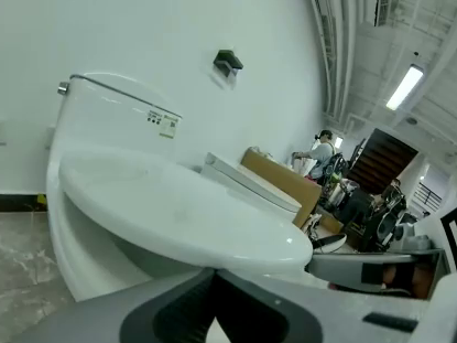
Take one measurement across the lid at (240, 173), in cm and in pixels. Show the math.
True size ≈ 65.0 cm
Edges: (207, 154), (299, 209)
Apparent size = sqrt((299 - 207)^2 + (209 - 154)^2) = 107 px
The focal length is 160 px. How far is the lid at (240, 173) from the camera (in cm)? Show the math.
Depth = focal length * true size / apparent size = 160 * 65.0 / 107 = 97.2 cm
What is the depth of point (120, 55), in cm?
52.9
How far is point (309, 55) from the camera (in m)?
1.713
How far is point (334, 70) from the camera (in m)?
2.135
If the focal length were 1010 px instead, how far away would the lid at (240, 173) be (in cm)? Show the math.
Depth = focal length * true size / apparent size = 1010 * 65.0 / 107 = 613.6 cm
